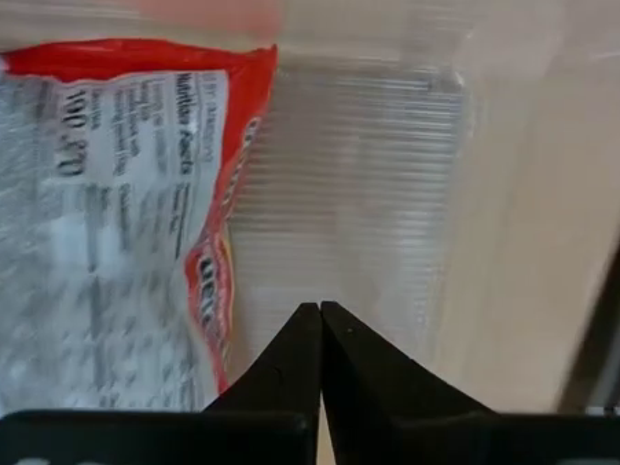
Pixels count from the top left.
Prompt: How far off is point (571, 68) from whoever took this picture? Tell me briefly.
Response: I'd say 15.3 cm.

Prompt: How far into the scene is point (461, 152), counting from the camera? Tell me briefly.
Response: It's about 15.6 cm away.

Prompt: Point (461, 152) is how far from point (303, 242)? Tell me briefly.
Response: About 6.2 cm, straight-line.

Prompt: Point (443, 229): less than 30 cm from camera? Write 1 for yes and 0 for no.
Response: 1

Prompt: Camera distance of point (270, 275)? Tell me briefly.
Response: Approximately 16.1 cm.

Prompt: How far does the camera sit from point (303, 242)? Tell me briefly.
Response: I'd estimate 15.9 cm.

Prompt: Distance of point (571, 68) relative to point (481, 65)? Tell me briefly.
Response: I get 3.1 cm.

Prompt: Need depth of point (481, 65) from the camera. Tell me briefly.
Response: Approximately 14.8 cm.

